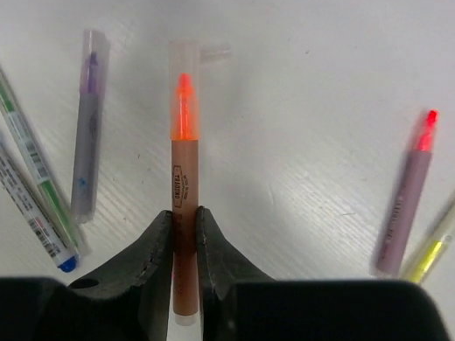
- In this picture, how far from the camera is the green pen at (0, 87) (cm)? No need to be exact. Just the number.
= 22
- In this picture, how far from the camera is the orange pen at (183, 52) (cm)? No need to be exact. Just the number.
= 21
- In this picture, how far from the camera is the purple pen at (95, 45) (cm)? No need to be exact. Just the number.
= 22
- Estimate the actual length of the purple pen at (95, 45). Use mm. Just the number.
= 120
